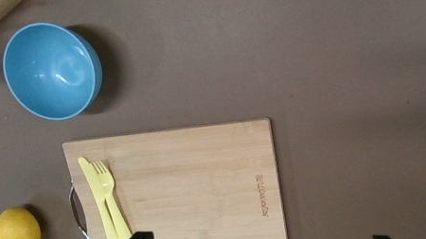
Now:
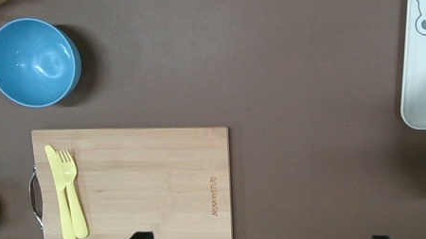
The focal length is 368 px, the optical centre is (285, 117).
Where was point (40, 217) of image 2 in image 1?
[85, 231]
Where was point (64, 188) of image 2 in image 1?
[104, 200]
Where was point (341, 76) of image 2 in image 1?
[395, 46]
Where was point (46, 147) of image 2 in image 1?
[80, 160]
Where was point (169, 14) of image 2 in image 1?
out of view
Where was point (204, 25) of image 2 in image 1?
[230, 4]
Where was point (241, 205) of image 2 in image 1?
[293, 202]
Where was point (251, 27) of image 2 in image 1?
[283, 1]
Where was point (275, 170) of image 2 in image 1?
[327, 161]
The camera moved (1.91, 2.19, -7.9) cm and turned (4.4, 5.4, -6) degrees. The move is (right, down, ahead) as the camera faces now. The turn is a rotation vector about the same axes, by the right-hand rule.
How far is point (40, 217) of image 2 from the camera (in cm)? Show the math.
Match in image 1: (85, 231)
Lens distortion: small
Without the rotation = (85, 231) rotated by (-4.4, -5.4, 6) degrees = (18, 245)
Disparity in y = 245 - 217 = 28 px
Pixels from centre = 245 - 117 = 128 px
Depth = (focal length × move down - pixels from centre × move ahead) / disparity = (368 × 2.19 - 128 × (-7.9)) / 28 = (805.92 - (-1011.2)) / 28 = 1817.12 / 28 = 64.9 cm
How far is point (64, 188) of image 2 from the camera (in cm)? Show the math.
Match in image 1: (104, 200)
Lens distortion: small
Without the rotation = (104, 200) rotated by (-4.4, -5.4, 6) degrees = (45, 213)
Disparity in y = 213 - 188 = 25 px
Pixels from centre = 213 - 117 = 96 px
Depth = (focal length × move down - pixels from centre × move ahead) / disparity = (368 × 2.19 - 96 × (-7.9)) / 25 = (805.92 - (-758.4)) / 25 = 1564.32 / 25 = 62.6 cm
